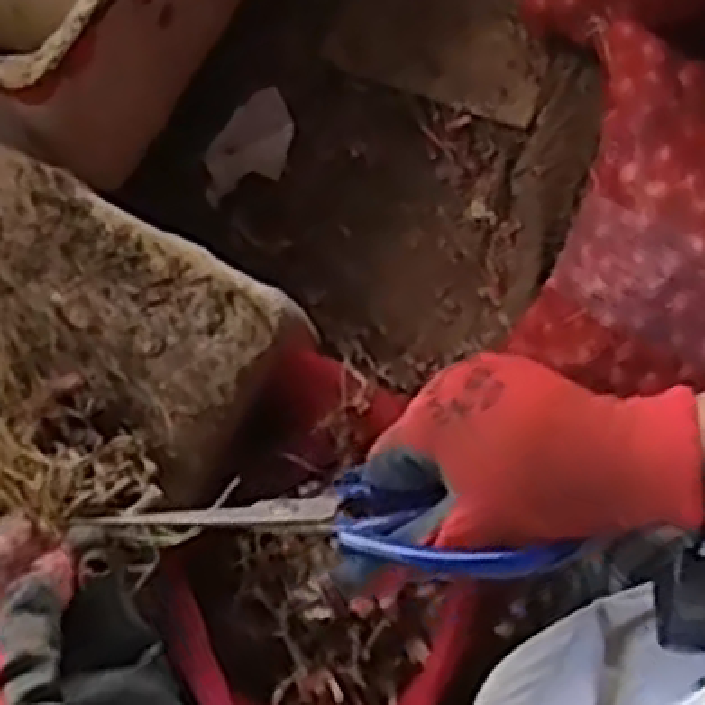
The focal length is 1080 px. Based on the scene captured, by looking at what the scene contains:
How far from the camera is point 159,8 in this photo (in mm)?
1257

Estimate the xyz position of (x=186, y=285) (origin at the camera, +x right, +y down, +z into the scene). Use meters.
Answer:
(-0.166, -0.071, 1.110)

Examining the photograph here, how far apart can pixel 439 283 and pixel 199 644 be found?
0.594 metres

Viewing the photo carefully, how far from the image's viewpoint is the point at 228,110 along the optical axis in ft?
4.827

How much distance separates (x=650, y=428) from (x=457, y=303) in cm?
104.5

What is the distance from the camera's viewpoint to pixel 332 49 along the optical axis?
1.501 metres

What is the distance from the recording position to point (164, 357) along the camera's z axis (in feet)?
3.613

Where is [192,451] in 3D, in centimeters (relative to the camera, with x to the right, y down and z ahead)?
(-15.4, 9.1, 109.5)

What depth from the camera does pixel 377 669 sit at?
1140mm

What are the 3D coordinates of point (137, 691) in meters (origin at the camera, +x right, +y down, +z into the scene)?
(-0.082, 0.129, 0.457)

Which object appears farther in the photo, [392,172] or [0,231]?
[392,172]

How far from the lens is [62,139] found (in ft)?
3.982

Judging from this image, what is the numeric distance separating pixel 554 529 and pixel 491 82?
4.010 ft

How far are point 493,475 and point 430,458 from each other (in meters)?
0.030

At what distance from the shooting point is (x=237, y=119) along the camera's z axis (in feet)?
4.844

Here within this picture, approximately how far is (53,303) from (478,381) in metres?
0.751

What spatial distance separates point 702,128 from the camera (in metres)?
1.196

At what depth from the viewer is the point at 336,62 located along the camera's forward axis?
1.504 meters

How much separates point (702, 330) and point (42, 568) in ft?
2.760
